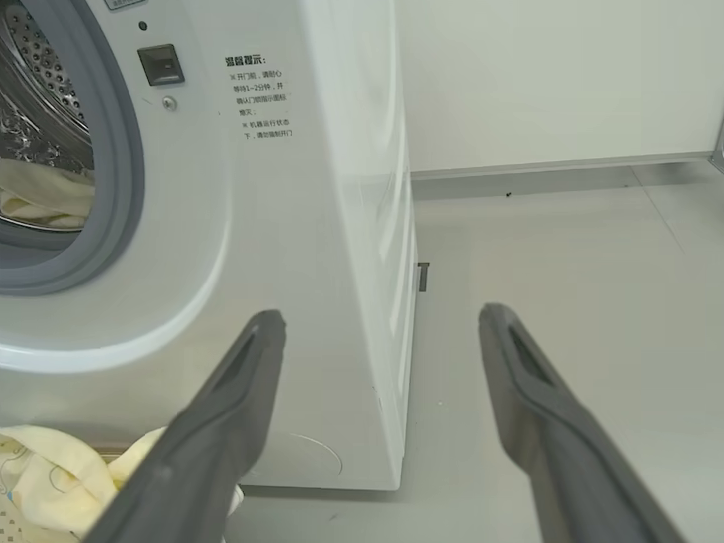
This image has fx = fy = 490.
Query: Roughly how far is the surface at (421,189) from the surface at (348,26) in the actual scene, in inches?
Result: 29.8 inches.
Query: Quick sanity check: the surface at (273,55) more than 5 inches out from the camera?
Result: Yes.
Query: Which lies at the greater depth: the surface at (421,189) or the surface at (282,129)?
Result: The surface at (421,189).
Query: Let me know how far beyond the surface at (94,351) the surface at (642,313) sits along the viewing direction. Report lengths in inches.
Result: 9.8 inches.
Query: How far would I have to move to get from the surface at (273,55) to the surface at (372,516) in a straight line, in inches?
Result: 18.8 inches.
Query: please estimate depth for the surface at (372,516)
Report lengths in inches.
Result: 21.3 inches.
